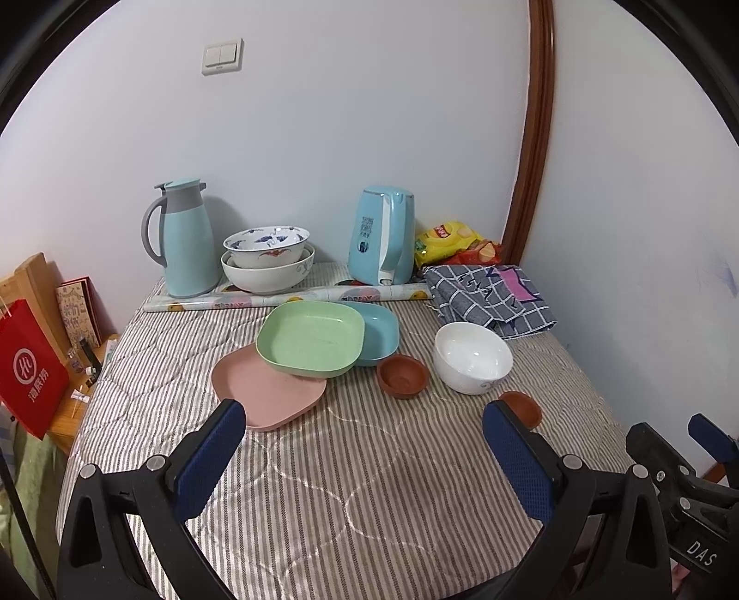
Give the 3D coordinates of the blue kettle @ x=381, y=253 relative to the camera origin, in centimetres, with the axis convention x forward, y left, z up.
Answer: (55.2, -3.2, 13.4)
